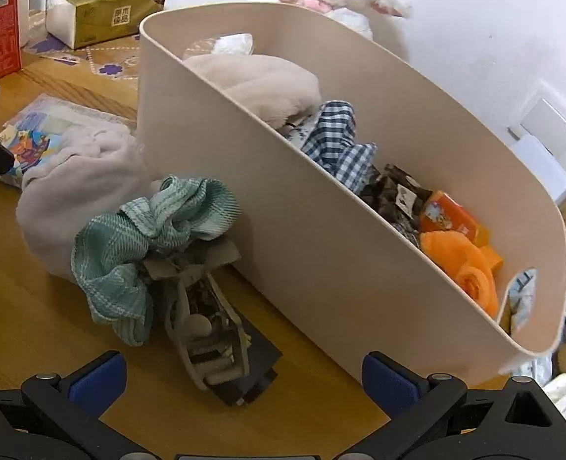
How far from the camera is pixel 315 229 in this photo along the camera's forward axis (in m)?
0.162

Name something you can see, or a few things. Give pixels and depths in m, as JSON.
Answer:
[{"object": "basket", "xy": [351, 252], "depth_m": 0.155}, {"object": "green cloth", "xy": [148, 239], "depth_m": 0.139}]

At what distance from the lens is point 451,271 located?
0.613 feet

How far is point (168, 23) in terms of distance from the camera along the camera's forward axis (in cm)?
21.2

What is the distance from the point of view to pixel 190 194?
0.144 m

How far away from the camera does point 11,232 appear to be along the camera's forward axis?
201 millimetres

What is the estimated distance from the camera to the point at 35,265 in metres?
0.195

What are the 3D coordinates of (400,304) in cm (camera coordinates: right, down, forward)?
(5.1, 3.1, 15.2)

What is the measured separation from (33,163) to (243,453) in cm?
23.4

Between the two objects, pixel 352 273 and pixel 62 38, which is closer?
pixel 352 273

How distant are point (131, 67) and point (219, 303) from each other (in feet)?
1.086

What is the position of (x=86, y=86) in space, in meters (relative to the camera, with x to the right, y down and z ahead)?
(-0.195, -0.152, 0.320)

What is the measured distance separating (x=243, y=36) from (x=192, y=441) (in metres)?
0.302

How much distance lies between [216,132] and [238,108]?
0.023 m

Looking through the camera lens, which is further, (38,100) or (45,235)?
(38,100)

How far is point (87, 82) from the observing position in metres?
0.326

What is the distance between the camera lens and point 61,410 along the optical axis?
0.062m
